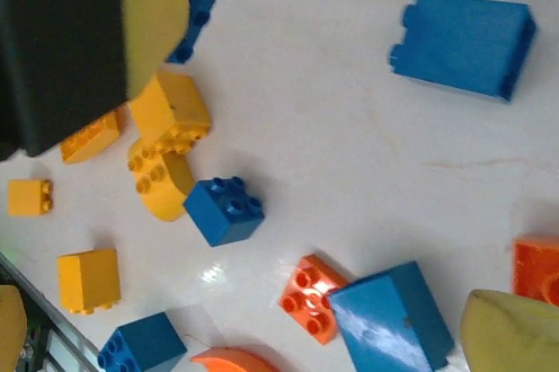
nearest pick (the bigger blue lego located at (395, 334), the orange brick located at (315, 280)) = bigger blue lego
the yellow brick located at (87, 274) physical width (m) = 0.042
